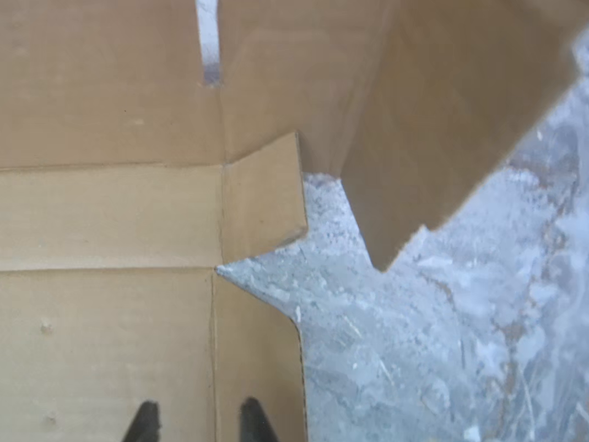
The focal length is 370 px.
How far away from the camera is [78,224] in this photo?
16.8 centimetres

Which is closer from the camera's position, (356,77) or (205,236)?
(356,77)

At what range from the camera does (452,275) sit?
190 millimetres

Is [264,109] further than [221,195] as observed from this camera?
No

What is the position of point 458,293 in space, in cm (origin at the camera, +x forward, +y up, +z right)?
(18.8, -2.9, 6.8)

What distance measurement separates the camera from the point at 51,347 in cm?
15.1

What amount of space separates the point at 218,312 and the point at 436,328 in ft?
0.309

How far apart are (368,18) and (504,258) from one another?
4.89 inches

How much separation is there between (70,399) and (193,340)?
60 mm

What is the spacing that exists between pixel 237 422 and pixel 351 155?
119 millimetres

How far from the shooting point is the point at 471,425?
173mm

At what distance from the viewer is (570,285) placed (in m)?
0.196

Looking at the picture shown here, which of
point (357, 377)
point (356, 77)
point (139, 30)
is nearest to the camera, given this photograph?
point (139, 30)

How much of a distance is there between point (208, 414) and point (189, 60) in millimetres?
135

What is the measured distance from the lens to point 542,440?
176 mm

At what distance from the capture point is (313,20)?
4.71 inches

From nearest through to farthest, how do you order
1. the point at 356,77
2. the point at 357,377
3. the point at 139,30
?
the point at 139,30
the point at 356,77
the point at 357,377

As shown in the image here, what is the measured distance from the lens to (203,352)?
0.533ft

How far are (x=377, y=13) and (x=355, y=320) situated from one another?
0.378 ft

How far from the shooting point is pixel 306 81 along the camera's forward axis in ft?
0.468

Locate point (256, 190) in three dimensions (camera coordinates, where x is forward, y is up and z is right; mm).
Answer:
(173, 13, -19)

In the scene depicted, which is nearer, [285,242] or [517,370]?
[285,242]

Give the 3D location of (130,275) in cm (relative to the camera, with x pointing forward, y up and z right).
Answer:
(16.6, -2.5, -7.9)
